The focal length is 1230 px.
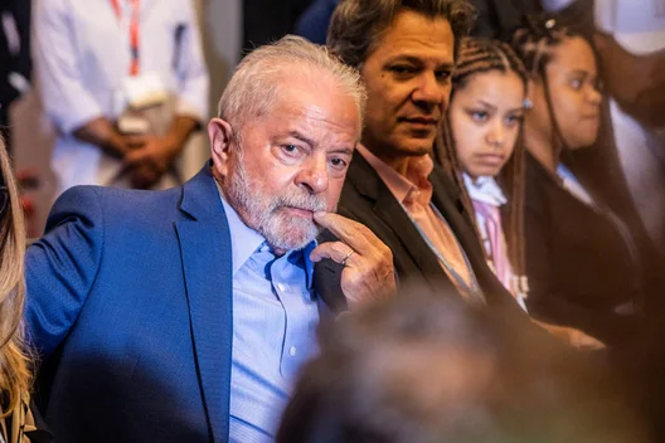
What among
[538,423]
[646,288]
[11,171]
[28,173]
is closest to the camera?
[538,423]

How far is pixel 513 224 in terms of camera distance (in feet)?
12.2

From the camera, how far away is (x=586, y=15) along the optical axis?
416 cm

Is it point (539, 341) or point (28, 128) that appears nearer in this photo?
point (539, 341)

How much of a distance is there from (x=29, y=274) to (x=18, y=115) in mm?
3097

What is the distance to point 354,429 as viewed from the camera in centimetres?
110

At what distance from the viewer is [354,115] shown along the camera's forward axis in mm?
2617

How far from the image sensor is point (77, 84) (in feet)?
15.5

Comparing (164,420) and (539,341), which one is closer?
(539,341)

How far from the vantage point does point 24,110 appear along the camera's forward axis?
5.34 metres

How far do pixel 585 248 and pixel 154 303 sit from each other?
71.5 inches

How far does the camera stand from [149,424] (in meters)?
2.45

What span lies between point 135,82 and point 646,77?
1934 mm

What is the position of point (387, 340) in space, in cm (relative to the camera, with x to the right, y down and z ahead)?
(5, 11, 115)

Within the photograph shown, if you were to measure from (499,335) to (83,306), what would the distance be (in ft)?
4.84

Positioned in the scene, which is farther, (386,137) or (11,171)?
(386,137)

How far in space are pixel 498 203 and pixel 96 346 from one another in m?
1.59

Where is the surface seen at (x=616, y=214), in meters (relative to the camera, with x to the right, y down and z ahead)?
(0.91, -0.02, 4.00)

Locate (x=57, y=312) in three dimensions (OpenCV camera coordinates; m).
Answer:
(-0.54, 0.18, 2.42)

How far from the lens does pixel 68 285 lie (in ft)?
7.99

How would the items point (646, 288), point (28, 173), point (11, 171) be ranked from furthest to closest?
point (28, 173), point (646, 288), point (11, 171)

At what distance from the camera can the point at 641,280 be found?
389 cm

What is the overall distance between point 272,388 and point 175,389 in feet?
0.67
